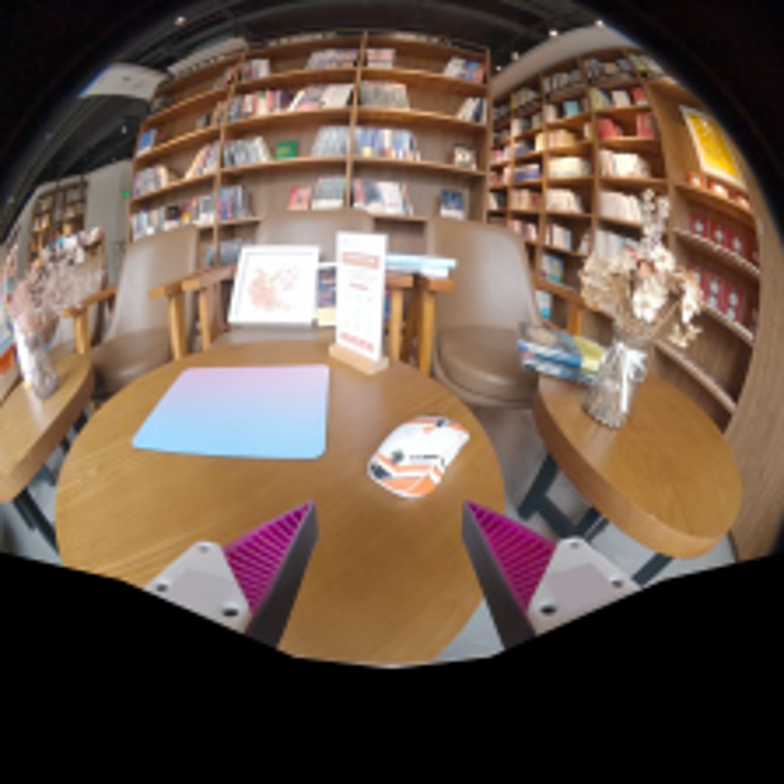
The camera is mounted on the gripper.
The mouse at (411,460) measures 6 cm across.
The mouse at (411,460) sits 27 cm from the camera.
